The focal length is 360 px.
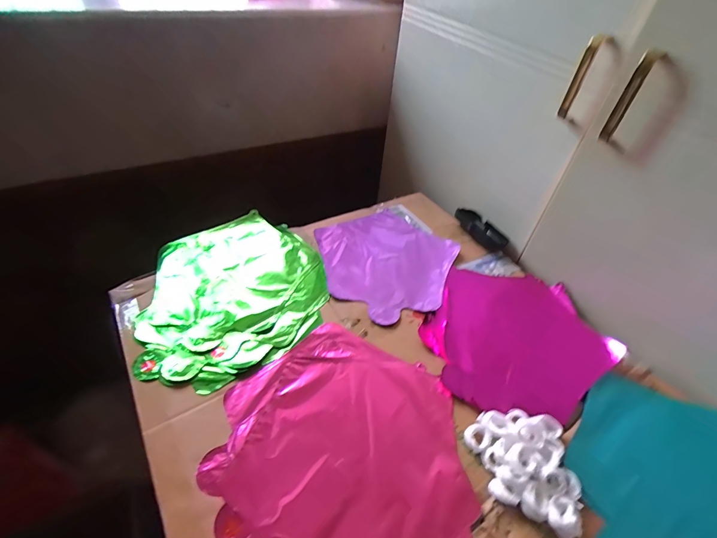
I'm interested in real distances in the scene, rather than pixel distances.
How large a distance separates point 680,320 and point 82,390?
1.436 meters

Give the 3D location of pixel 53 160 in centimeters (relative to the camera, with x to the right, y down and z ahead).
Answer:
(-54.2, -19.2, 64.3)

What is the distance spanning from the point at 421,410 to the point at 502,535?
13.0cm

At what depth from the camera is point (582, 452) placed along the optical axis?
397 millimetres

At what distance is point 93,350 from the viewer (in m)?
1.034

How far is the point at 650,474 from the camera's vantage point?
391 millimetres

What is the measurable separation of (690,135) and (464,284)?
0.407m

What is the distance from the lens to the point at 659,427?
1.406ft

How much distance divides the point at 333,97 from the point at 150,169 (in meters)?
0.575

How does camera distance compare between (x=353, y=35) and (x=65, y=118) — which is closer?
(x=65, y=118)

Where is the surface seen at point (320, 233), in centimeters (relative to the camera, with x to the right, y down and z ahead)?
(-6.7, -6.2, 63.3)

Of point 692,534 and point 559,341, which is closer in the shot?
point 692,534

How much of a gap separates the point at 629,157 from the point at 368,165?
2.976ft

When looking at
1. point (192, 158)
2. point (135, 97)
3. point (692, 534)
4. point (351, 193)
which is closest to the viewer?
point (692, 534)

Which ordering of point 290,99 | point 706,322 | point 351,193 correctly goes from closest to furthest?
point 706,322 → point 290,99 → point 351,193

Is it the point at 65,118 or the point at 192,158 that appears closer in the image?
the point at 65,118

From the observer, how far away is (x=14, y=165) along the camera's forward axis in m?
0.638

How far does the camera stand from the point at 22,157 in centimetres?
59.9

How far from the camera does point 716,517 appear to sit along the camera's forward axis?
1.206ft

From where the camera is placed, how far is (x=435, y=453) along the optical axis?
0.377m

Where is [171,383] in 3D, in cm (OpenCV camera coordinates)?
(-21.6, 13.2, 41.7)

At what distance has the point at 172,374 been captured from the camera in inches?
16.73

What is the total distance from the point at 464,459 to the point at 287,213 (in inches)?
39.77
